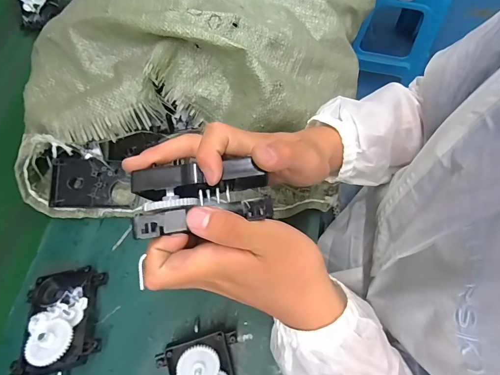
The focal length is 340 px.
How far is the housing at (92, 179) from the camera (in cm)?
43.2
